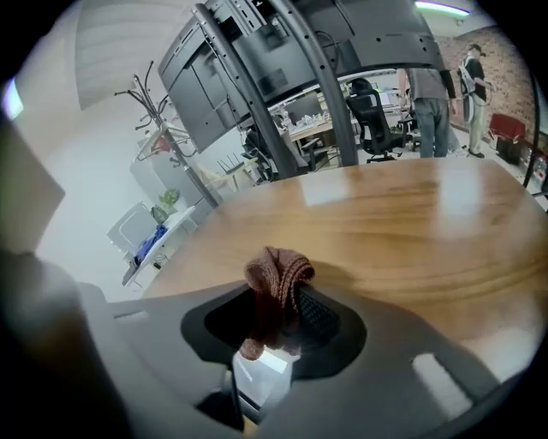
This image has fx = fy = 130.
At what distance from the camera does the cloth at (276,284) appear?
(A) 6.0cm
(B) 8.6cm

B

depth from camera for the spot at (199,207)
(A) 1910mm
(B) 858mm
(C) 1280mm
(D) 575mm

C

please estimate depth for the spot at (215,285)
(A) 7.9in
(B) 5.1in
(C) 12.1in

A

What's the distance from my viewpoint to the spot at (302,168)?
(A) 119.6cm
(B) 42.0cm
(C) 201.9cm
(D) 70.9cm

A

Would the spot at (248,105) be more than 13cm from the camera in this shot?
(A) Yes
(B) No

A

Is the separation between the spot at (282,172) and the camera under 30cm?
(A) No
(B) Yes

A

